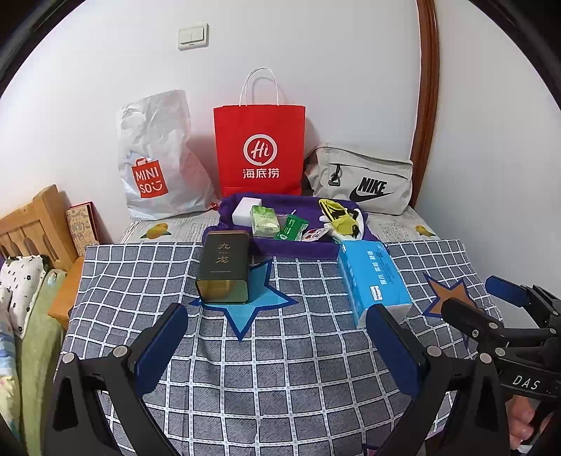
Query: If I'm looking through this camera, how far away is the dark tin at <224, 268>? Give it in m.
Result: 0.32 m
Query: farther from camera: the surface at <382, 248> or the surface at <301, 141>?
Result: the surface at <301, 141>
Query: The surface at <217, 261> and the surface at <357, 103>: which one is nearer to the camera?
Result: the surface at <217, 261>
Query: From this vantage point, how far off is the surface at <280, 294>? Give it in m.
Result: 0.36 m
